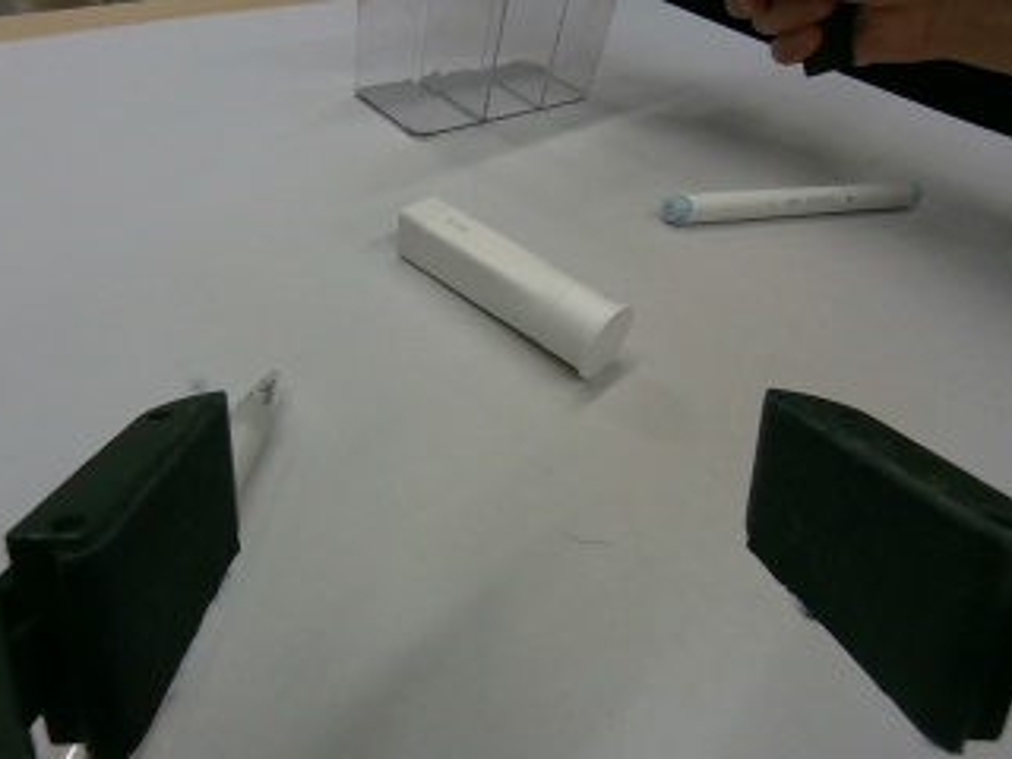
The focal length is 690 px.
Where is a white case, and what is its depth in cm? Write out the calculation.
Pixel: (513, 286)
Endpoints: (398, 222), (619, 352)
Apparent size = sqrt((619 - 398)^2 + (352 - 222)^2) = 256 px
Actual size: about 9.2 cm
Distance from the camera = focal length * actual size / apparent size = 690 * 9.2 / 256 = 24.8 cm
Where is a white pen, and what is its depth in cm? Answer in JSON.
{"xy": [792, 197], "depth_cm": 31.6}
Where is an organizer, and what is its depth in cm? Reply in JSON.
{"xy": [482, 64], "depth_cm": 33.3}
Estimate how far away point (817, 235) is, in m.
0.319
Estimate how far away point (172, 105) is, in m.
0.327
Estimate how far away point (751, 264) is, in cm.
29.3
